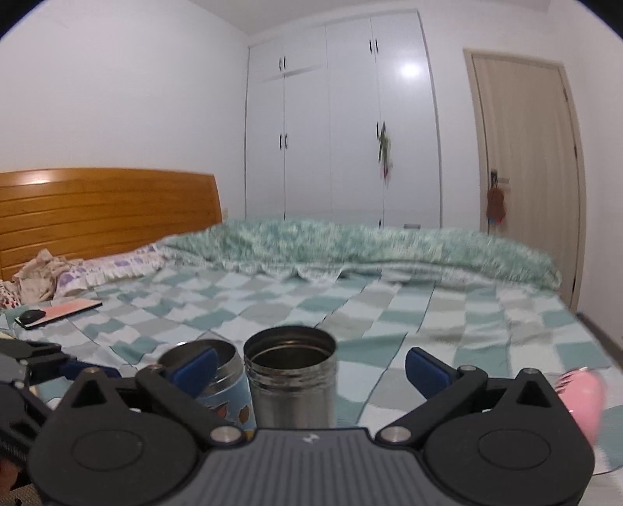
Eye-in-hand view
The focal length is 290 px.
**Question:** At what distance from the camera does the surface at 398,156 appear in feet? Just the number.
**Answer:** 6.4

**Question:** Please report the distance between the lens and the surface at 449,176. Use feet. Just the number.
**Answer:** 6.0

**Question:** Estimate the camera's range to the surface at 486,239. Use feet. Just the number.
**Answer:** 3.1

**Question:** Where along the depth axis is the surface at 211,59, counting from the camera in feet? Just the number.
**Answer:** 6.1

